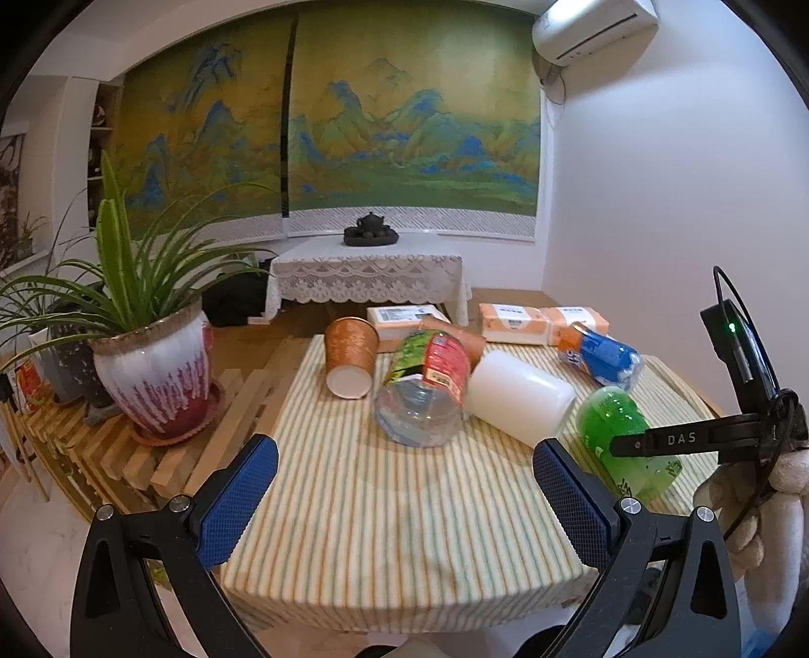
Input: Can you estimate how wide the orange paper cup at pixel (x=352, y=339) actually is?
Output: About 5.7cm
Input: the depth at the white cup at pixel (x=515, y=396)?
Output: About 27.3cm
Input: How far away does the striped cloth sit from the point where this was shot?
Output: About 20.5cm
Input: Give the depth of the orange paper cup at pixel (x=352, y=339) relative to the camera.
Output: About 36.3cm
